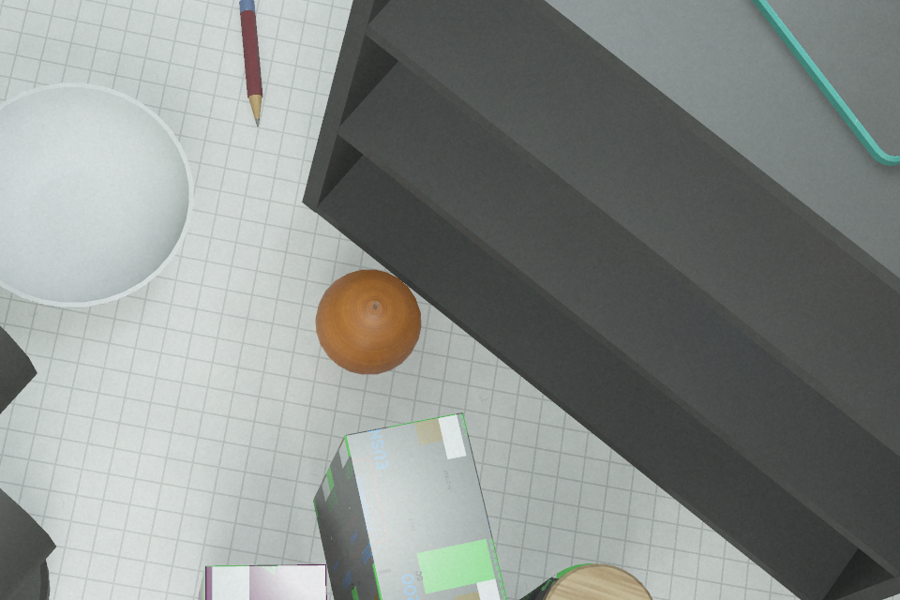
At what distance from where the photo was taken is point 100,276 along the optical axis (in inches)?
47.03

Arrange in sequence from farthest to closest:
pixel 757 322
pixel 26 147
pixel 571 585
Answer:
pixel 26 147 → pixel 571 585 → pixel 757 322

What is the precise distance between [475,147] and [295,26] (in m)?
0.232

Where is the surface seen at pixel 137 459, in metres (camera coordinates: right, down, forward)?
(-0.199, 0.102, 1.172)

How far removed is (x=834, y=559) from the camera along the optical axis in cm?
121.6

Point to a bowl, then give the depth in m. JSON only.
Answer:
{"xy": [87, 195], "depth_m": 1.214}

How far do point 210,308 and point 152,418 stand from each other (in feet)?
0.272

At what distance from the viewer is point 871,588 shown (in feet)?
3.673

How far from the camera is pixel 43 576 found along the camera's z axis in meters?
1.108

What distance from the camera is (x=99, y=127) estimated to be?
1.211m

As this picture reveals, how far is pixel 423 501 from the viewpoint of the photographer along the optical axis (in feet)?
3.281

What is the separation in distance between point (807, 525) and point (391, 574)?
35.7cm

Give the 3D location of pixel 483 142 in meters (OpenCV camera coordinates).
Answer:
(0.020, -0.095, 1.110)

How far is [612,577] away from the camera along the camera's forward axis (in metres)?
1.051

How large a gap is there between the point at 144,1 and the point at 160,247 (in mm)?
188

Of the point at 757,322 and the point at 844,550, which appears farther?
the point at 844,550

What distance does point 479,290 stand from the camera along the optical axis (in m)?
1.231
